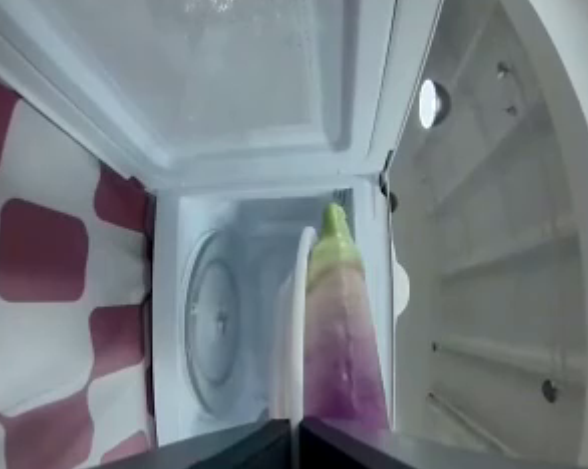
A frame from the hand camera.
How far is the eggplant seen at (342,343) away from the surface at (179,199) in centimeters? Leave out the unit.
24.0
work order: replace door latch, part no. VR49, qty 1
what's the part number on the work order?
VR49
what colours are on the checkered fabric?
it's dark red and white.
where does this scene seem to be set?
it's at an open microwave, with a checkered cloth along one side.
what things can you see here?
a microwave, a toy eggplant, a white plate, a checkered cloth and a gripper
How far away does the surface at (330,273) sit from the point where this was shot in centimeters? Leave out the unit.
13.8
